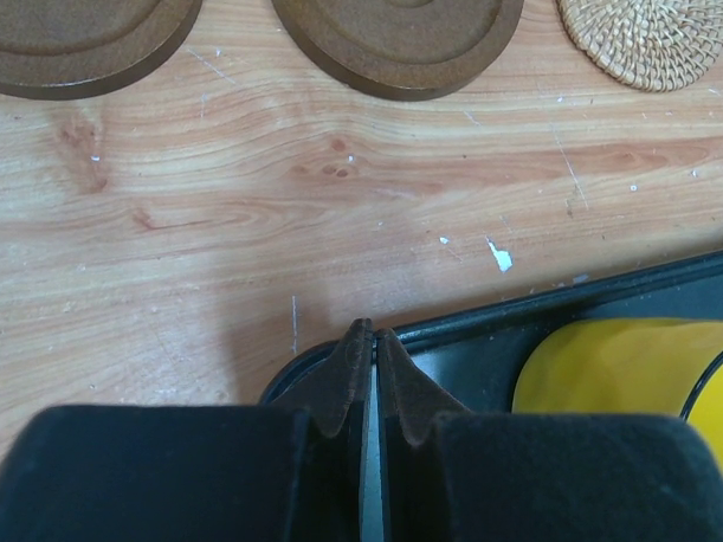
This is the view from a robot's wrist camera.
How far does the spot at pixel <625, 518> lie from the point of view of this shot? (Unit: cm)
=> Roughly 2.9 centimetres.
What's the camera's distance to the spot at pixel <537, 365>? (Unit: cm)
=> Its depth is about 18.5 centimetres.
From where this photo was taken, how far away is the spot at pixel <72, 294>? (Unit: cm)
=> Depth: 16.1 centimetres.
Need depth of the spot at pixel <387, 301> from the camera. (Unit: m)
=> Close to 0.187 metres.
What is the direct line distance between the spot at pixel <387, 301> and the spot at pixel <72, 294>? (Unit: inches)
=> Around 4.5 inches, point to point.
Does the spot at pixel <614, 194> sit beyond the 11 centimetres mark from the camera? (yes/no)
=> Yes
